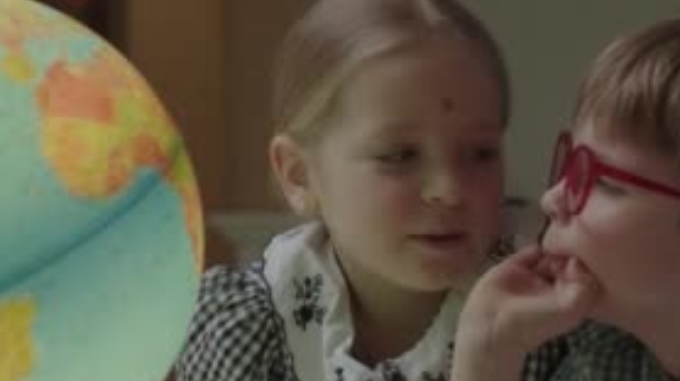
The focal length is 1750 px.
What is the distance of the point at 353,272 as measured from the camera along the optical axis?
1494 mm

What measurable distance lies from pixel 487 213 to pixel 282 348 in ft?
0.74

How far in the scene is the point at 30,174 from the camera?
41.2 inches

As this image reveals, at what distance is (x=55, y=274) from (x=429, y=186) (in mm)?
423

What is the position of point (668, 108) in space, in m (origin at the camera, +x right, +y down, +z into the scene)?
(0.23, -0.06, 1.23)

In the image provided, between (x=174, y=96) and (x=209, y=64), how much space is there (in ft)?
0.40

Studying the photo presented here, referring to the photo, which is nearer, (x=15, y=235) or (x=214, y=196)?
(x=15, y=235)

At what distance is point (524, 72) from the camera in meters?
3.58

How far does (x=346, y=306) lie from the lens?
4.87ft

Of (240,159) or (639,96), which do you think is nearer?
(639,96)

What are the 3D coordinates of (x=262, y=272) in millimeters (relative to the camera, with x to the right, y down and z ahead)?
(-68, 73, 1552)

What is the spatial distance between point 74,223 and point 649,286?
42cm

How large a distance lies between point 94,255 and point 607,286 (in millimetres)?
385

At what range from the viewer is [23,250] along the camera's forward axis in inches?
40.8

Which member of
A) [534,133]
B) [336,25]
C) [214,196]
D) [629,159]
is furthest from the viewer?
[214,196]

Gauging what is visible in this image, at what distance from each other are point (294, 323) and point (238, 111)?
2806 millimetres

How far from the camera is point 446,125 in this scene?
55.0 inches

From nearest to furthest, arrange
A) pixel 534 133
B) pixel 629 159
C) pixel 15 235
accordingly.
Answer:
1. pixel 15 235
2. pixel 629 159
3. pixel 534 133

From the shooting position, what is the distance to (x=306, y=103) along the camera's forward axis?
1.49 meters

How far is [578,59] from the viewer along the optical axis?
3530 millimetres

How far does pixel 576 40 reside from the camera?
353cm

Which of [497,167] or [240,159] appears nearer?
[497,167]

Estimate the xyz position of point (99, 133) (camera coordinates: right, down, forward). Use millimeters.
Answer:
(-148, -35, 1087)
